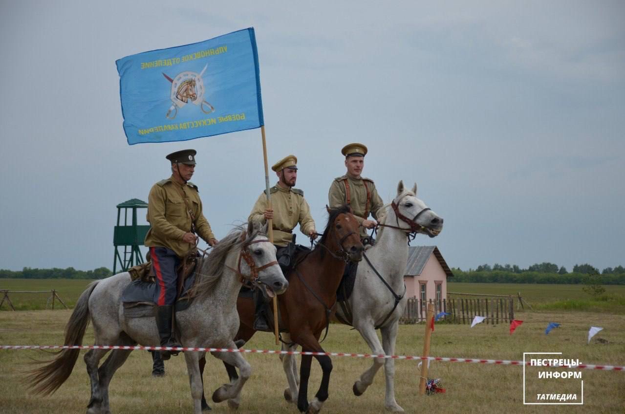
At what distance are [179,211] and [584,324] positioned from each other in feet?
72.5

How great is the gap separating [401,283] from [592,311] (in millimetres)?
32912

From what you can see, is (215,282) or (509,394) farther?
(509,394)

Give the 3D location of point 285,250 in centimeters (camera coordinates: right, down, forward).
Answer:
(-38, 62, 974)

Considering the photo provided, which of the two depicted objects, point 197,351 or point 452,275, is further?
point 452,275

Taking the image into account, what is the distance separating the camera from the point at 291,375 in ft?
33.7

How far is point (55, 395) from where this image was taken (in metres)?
10.7

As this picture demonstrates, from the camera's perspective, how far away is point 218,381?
1211 centimetres

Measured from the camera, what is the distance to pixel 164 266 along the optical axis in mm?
8602

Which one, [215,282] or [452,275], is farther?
[452,275]

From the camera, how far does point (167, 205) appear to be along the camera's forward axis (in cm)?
884

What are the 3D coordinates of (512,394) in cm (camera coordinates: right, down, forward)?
(300, 281, 1041)

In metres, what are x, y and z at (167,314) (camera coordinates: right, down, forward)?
(-1.74, 1.28, 8.33)

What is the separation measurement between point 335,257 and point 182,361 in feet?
23.8

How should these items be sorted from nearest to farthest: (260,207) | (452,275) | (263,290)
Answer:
(263,290), (260,207), (452,275)

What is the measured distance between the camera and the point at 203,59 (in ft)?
31.0

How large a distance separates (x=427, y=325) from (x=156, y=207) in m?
4.78

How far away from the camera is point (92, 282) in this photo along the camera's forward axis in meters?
9.92

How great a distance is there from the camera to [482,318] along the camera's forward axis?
18.0m

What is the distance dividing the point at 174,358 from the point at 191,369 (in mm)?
8057

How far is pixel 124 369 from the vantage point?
45.4ft

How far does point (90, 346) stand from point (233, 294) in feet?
6.90

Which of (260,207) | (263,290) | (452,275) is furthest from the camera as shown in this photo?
(452,275)
